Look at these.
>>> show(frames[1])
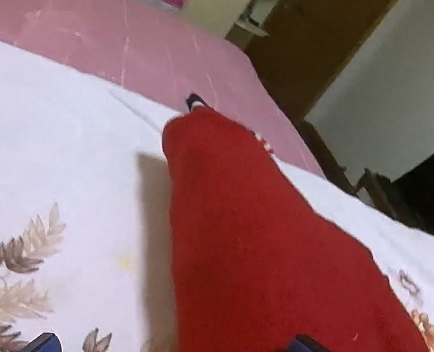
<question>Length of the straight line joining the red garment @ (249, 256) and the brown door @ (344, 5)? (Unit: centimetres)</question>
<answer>332.3cm.</answer>
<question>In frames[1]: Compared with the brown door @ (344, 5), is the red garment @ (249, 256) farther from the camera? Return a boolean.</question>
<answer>False</answer>
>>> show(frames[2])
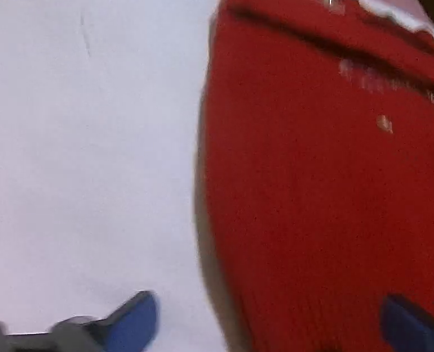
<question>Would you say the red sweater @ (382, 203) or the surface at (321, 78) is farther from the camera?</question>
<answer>The surface at (321, 78).</answer>
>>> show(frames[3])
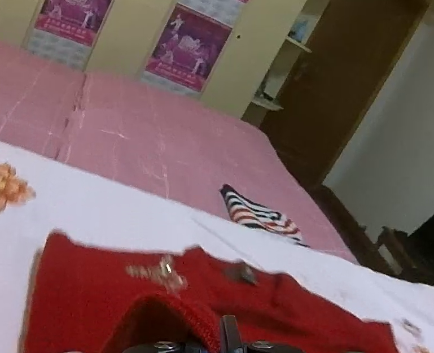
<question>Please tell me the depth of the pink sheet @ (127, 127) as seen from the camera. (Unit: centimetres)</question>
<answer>139.4cm.</answer>
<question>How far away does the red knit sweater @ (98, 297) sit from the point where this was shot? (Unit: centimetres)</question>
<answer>32.7cm.</answer>
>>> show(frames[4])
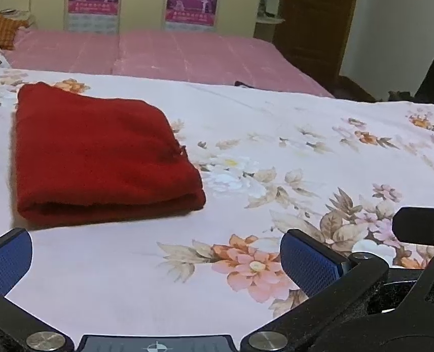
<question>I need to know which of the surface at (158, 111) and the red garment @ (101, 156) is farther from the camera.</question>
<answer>The surface at (158, 111).</answer>
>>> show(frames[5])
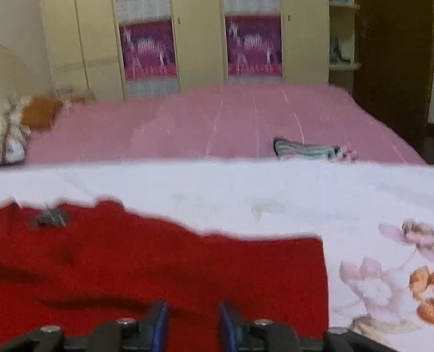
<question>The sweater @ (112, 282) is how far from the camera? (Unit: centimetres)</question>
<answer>19.0cm.</answer>
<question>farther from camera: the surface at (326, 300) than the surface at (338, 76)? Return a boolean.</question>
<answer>False</answer>
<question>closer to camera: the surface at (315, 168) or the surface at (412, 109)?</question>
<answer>The surface at (315, 168).</answer>
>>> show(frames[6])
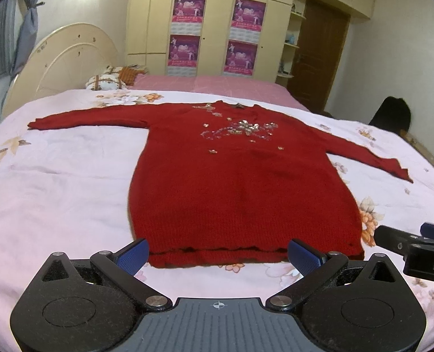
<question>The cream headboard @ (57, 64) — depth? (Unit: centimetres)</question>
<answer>103.5cm.</answer>
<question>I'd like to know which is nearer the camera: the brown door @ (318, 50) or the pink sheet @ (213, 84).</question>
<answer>The pink sheet.</answer>
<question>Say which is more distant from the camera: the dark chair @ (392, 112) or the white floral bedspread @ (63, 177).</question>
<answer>The dark chair.</answer>
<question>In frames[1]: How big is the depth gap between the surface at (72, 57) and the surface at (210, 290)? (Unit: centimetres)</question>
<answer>80.0cm.</answer>
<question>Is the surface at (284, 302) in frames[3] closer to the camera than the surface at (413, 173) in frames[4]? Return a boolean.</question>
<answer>True</answer>
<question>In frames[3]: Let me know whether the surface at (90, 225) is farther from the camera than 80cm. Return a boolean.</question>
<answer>False</answer>
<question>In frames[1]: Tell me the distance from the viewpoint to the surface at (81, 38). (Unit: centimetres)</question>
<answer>110.6cm.</answer>
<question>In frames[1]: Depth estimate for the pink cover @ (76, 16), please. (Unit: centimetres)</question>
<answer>124.6cm.</answer>
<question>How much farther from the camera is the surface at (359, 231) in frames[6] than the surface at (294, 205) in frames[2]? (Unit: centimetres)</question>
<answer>8.4cm.</answer>
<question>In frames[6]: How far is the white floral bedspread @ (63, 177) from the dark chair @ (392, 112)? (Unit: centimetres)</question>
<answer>284.4cm.</answer>
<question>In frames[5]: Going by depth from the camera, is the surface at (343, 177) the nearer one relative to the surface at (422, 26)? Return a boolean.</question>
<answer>True</answer>
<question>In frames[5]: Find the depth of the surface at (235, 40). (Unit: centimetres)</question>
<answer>230.4cm.</answer>
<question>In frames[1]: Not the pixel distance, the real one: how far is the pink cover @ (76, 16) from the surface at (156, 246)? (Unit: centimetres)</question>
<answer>120.5cm.</answer>
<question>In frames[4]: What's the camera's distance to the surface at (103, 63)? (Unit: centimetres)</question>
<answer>166.8cm.</answer>
